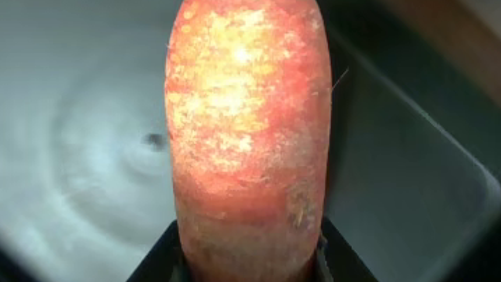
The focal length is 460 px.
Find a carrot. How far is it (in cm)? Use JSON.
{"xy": [247, 63], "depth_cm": 6.8}
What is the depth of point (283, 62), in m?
0.07
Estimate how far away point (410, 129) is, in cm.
18.4
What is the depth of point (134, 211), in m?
0.18
